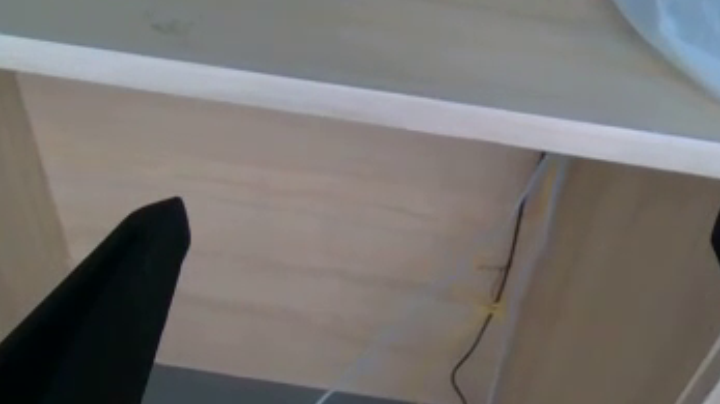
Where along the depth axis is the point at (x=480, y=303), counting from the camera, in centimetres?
107.3
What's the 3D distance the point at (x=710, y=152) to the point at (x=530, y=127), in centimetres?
7.8
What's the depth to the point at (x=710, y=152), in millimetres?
289
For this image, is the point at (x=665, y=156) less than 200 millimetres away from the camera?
no
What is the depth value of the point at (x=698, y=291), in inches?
17.6
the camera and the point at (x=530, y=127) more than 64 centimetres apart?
no
